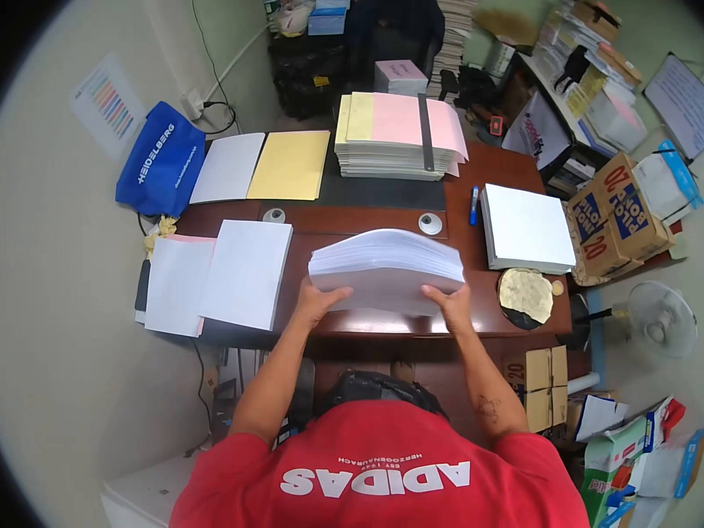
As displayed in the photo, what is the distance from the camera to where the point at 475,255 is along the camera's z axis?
689 millimetres

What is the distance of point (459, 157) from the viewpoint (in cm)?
65.5

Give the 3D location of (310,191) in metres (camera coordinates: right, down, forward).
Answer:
(-0.122, -0.210, 0.752)

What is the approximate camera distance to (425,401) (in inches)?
19.36

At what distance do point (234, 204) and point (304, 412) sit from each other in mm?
723

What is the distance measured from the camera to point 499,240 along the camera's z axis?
0.591 metres

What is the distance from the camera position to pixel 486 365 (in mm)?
407

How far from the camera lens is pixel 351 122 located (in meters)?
0.645

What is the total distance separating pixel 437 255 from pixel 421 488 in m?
0.365

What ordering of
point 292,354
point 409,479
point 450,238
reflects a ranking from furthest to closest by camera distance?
point 450,238 → point 292,354 → point 409,479

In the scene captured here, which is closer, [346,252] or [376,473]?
[376,473]

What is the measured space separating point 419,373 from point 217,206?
1.182m

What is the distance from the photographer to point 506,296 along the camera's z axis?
2.083 feet

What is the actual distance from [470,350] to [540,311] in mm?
360

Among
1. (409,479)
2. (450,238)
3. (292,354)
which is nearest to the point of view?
(409,479)

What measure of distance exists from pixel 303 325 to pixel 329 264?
0.401ft

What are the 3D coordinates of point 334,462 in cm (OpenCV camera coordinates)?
(-2.4, 21.0, 22.9)

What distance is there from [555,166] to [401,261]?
147.2 centimetres

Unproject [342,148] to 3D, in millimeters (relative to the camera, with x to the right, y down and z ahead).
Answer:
(-29, -297, 650)

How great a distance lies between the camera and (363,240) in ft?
1.524

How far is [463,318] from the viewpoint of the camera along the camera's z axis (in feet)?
1.505

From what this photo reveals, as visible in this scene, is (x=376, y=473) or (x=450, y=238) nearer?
(x=376, y=473)

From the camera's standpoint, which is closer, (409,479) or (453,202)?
(409,479)
